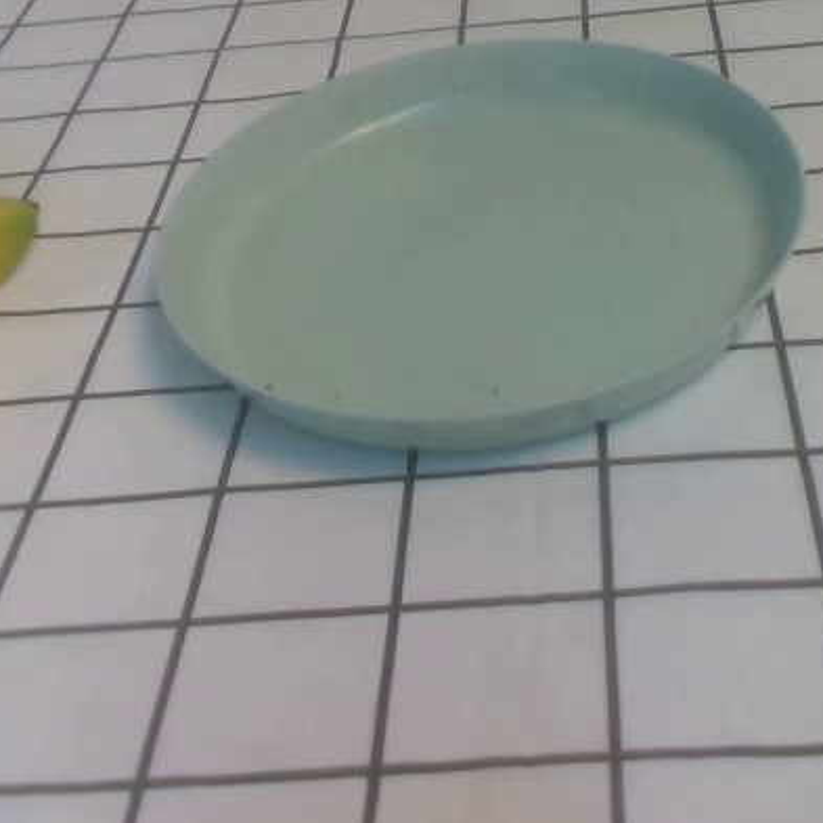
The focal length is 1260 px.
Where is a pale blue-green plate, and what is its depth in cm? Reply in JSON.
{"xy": [484, 243], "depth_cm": 37.9}
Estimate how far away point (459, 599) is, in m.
0.283
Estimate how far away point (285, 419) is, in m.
0.332
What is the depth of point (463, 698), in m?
0.264
